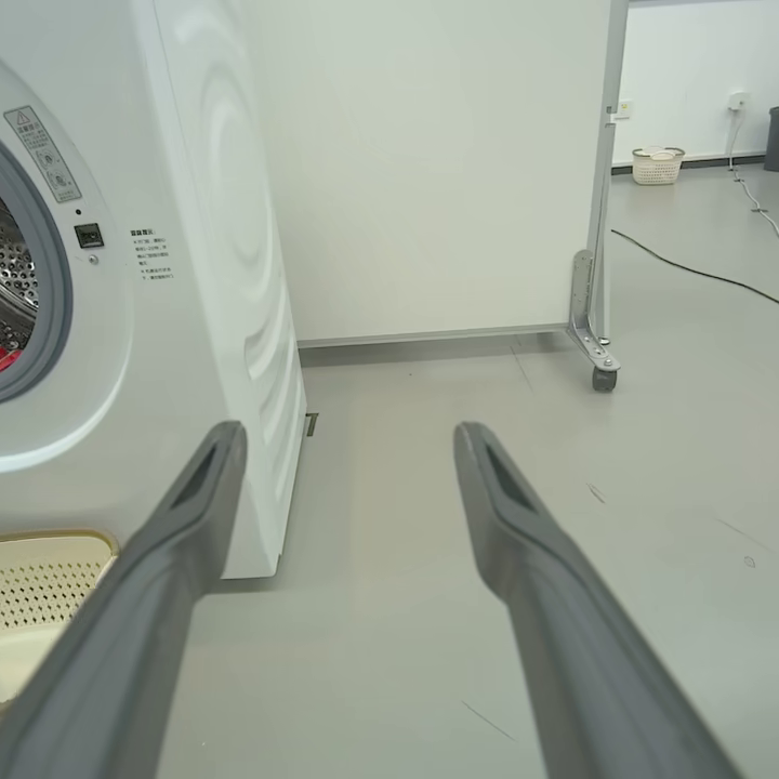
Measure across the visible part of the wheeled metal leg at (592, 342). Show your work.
True size ≈ 25.7 cm
Edges: (574, 265), (604, 390)
Size in pixels = √((604 − 574)² + (390 − 265)²) = 129 px
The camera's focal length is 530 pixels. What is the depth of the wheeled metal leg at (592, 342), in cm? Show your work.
Distance from the camera = focal length × true size ÷ size in pixels = 530 × 25.7 ÷ 129 = 105.6 cm
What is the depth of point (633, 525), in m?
0.704
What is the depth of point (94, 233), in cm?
46.6
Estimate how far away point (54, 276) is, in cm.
49.0
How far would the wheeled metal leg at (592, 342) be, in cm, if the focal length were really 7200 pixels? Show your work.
Distance from the camera = focal length × true size ÷ size in pixels = 7200 × 25.7 ÷ 129 = 1434.4 cm
